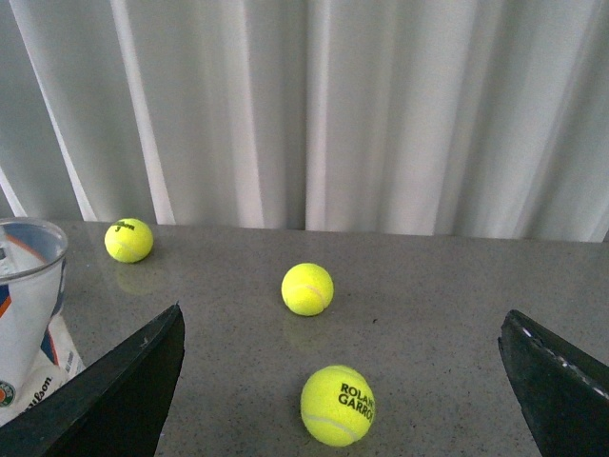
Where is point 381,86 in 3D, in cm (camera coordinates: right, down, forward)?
(11.6, -22.4, 57.7)

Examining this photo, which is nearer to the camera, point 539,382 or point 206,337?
point 539,382

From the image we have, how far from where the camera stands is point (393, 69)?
562 millimetres

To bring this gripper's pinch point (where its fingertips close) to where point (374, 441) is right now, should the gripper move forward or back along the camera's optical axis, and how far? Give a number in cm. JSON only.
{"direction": "forward", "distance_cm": 24.9}

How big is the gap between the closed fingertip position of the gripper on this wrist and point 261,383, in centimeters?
34.0

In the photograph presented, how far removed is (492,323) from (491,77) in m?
0.364

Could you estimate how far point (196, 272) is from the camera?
0.582 metres

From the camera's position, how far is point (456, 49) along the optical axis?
0.516 metres

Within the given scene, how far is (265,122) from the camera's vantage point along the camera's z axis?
59.7 cm

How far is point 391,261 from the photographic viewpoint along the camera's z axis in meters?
0.614

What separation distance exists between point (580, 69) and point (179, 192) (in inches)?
25.89

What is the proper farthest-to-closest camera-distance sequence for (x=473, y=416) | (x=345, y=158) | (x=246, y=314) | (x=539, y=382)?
(x=345, y=158) → (x=246, y=314) → (x=473, y=416) → (x=539, y=382)

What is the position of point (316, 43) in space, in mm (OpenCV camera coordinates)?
(16, -268, 533)

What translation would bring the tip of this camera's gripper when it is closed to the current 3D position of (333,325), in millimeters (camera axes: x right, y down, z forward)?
(29, 95, 384)

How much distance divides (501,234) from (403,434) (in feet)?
1.505

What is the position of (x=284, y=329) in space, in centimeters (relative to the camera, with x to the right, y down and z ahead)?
(-2.5, 12.1, 47.5)

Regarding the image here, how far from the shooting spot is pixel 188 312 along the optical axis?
0.504 meters

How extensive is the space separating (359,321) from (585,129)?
480mm

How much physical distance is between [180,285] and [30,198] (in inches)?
16.06

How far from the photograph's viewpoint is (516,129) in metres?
0.588

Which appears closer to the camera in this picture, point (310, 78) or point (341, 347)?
point (341, 347)

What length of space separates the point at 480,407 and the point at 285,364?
0.678 ft

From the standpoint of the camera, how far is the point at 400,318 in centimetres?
49.6

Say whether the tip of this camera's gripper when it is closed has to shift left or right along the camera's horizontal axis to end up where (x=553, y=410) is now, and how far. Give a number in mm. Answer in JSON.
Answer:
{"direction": "right", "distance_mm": 46}

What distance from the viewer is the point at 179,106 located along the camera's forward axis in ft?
1.975

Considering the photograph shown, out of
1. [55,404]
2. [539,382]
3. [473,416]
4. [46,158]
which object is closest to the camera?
[55,404]

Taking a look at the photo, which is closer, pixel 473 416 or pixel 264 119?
pixel 473 416
